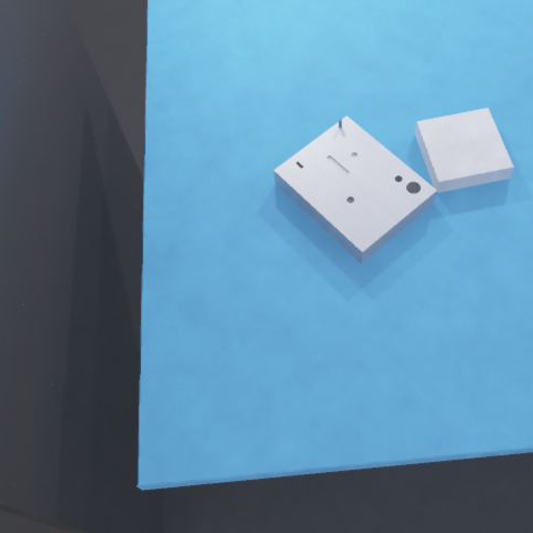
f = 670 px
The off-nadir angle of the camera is 28 degrees.
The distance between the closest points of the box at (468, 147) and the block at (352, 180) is 1.6 centimetres.
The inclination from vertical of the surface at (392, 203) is 90 degrees.
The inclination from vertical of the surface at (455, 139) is 90 degrees.
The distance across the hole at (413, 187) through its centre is 2.3 centimetres.
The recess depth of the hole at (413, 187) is 2.1 centimetres.
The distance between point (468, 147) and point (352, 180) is 19.5 centimetres.
